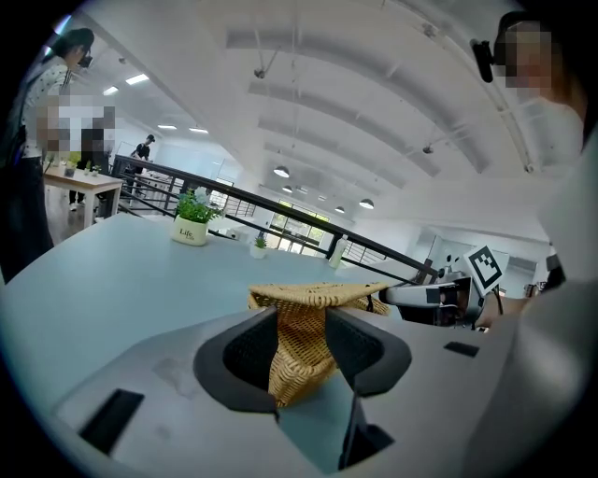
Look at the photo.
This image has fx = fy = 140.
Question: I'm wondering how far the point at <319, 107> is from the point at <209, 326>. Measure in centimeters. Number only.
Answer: 408.3

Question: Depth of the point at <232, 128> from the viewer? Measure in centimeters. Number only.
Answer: 291.7

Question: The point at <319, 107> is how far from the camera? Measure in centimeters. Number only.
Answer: 261.2

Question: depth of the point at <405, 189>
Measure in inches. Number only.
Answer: 166.0

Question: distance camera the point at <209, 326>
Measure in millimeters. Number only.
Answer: 66

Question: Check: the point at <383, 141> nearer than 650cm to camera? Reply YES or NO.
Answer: YES

